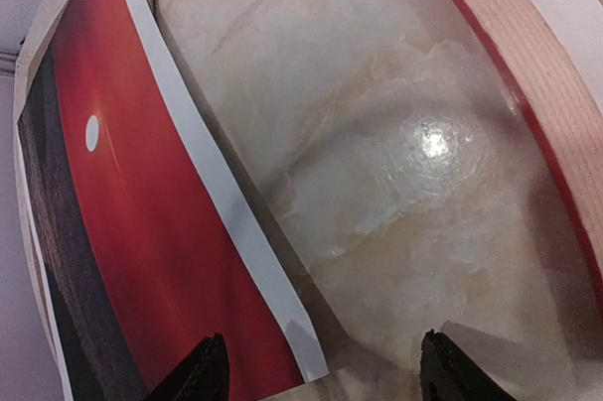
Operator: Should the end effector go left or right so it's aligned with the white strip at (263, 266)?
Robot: left
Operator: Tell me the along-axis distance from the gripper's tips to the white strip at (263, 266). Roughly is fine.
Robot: 4 centimetres
